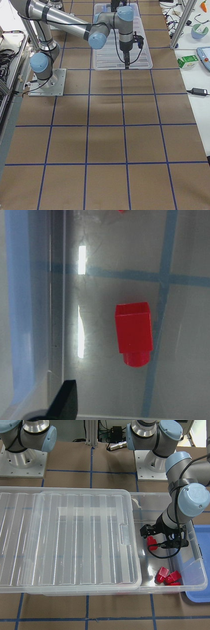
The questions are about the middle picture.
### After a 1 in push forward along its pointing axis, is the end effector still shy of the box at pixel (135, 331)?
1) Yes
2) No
1

